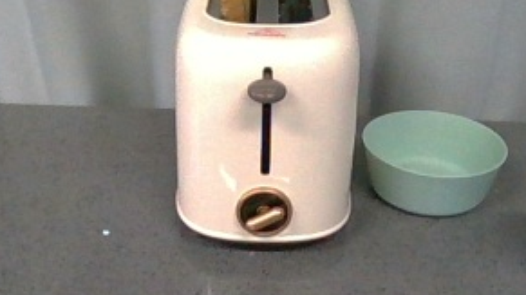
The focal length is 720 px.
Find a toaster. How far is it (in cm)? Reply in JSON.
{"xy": [268, 84], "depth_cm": 45.4}
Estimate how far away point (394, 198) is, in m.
0.591
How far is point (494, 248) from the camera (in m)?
0.557
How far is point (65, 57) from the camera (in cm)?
73.8
